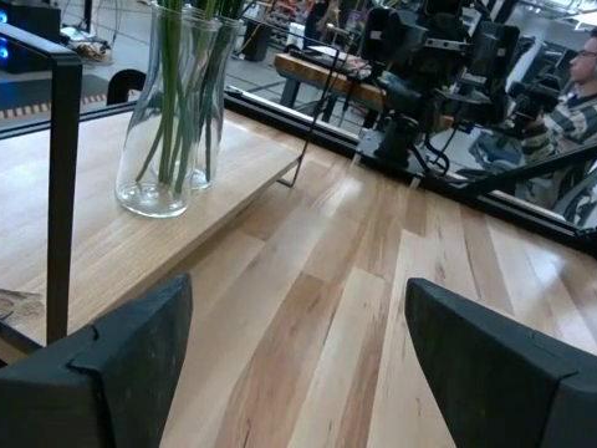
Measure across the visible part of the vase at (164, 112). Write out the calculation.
Physical size ≈ 4.4 cm
Endpoints: (135, 107), (195, 119)
Apparent size = √((195 − 135)² + (119 − 107)²) = 61 px
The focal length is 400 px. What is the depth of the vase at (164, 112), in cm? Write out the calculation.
Depth = focal length × physical size / apparent size = 400 × 4.4 / 61 = 28.9 cm
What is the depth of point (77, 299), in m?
0.23
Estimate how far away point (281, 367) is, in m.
0.28
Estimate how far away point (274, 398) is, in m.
0.26
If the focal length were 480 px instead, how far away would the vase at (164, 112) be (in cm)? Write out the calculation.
Depth = focal length × physical size / apparent size = 480 × 4.4 / 61 = 34.6 cm
